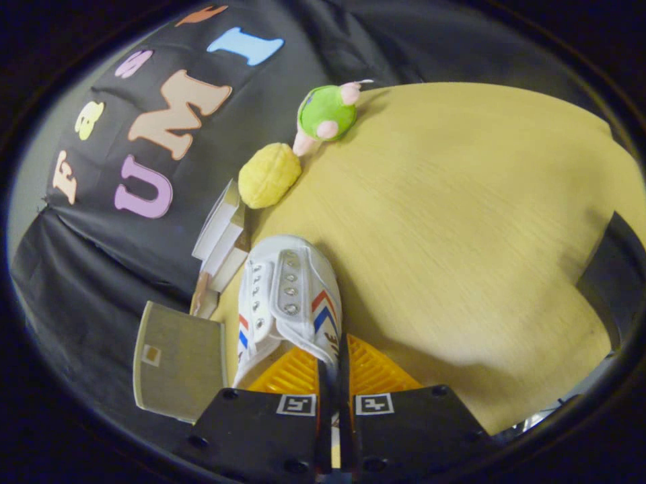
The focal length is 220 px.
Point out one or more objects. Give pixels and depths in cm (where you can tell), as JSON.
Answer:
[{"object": "white canvas shoe", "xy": [289, 298]}, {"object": "table", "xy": [472, 235], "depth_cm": 13.2}, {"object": "greyish storage box", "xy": [179, 359], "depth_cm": 27.1}]

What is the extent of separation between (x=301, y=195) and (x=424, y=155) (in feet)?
0.83

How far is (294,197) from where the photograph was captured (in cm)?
44.1

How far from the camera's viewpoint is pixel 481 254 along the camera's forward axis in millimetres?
120

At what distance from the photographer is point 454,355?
3.92 inches

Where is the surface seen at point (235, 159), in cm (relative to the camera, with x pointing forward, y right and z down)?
(79.5, -35.8, -38.6)

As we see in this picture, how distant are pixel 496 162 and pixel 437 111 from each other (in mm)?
158

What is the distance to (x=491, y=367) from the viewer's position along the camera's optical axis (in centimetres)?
7.6

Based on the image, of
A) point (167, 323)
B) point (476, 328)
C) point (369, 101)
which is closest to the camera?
point (476, 328)

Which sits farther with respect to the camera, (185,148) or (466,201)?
(185,148)

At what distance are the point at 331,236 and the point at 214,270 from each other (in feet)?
1.26

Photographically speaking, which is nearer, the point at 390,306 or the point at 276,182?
the point at 390,306

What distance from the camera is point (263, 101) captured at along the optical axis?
0.65 metres

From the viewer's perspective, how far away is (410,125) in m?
0.26

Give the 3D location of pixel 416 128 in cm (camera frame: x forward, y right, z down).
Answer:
(24.4, 12.3, -18.1)

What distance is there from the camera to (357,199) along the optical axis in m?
0.27

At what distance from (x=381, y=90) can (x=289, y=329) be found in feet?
2.03

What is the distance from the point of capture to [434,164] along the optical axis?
0.19m
